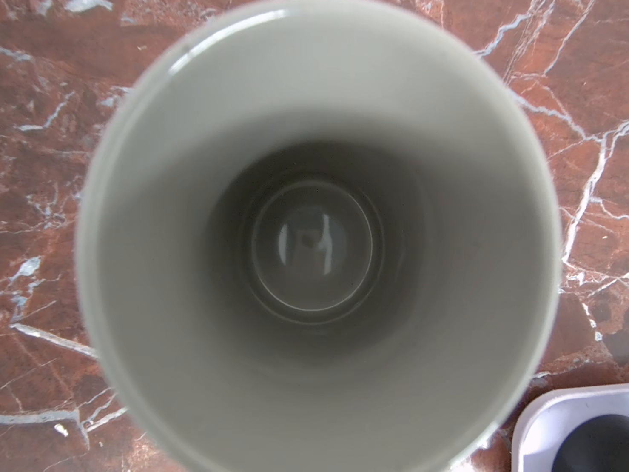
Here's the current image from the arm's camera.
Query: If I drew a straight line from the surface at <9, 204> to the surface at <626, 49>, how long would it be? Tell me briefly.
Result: It's about 38.5 centimetres.
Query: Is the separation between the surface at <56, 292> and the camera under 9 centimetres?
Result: No.
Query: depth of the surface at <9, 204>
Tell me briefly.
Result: It's 16.7 centimetres away.
